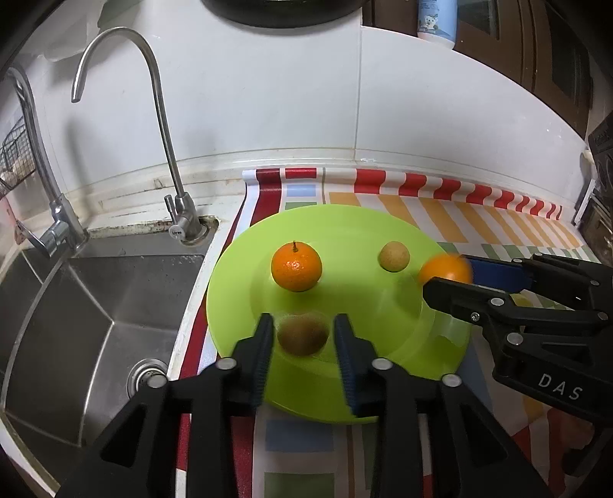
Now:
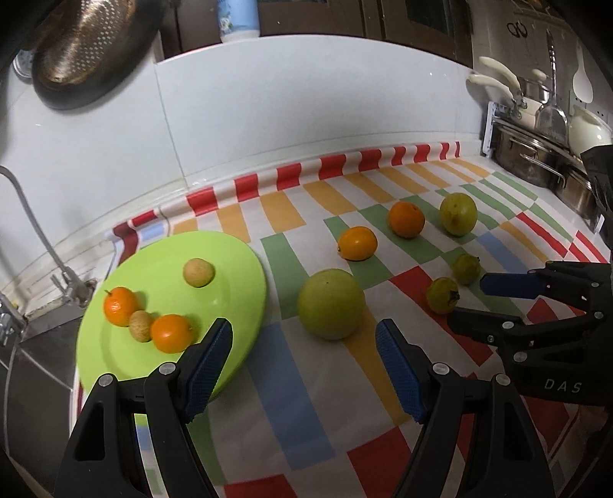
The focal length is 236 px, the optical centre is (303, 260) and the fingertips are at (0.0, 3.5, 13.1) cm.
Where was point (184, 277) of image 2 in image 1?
[380, 256]
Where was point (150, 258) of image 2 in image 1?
[327, 220]
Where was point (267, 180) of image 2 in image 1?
[431, 186]
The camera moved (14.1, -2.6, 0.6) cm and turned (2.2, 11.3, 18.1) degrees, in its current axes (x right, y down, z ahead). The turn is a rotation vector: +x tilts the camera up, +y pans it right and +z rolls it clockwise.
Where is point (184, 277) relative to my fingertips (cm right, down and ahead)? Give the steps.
Same point in image 1: (380, 256)
Lens distortion: too large to triangulate
Depth by eye ≈ 20.2 cm
Right of the camera ≈ -11.2 cm
Down from the camera ≈ 1.6 cm
Offset = (right, down, depth) - fingertips = (-11.2, 1.6, 20.2) - (0.0, 3.5, 13.1) = (-11.2, -1.9, 7.1) cm
Between the fingers? no
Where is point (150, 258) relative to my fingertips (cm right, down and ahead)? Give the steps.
Same point in image 1: (327, 220)
Lens distortion: too large to triangulate
Depth by eye ≈ 24.4 cm
Right of the camera ≈ -18.7 cm
Down from the camera ≈ -0.3 cm
Offset = (right, down, depth) - fingertips = (-18.7, -0.3, 24.4) - (0.0, 3.5, 13.1) = (-18.7, -3.8, 11.3) cm
Between the fingers? no
